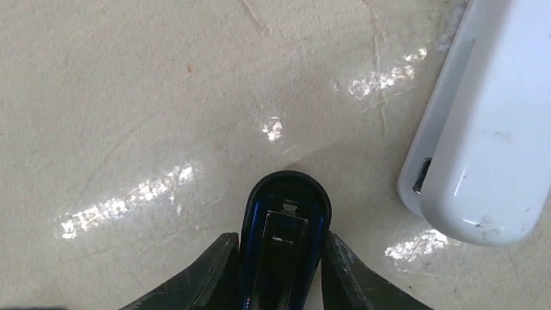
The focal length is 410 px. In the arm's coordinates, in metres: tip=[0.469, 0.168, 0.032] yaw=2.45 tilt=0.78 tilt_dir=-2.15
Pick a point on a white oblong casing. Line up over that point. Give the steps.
White oblong casing: at (489, 82)
Where the gripper would land: (281, 243)
Offset right in the picture ≈ 0.059 m
Offset up in the picture ≈ 0.051 m
Picture right, in the arm's axes = (cos(yaw), sin(yaw)) = (cos(2.45), sin(2.45)) = (-0.770, 0.638)
Picture up, in the arm's axes = (-sin(yaw), cos(yaw)) = (-0.638, -0.770)
Move = offset right · picture right + offset up · picture up = 0.059 · (-0.770, 0.638) + 0.051 · (-0.638, -0.770) = (-0.078, -0.002) m
Goal = tip + move = (0.469, 0.168) + (-0.078, -0.002) = (0.391, 0.166) m
Length of the move = √((-0.078)² + (-0.002)²) = 0.078 m
Lined up before moving (within 0.02 m)? 0.078 ≥ 0.02, so no
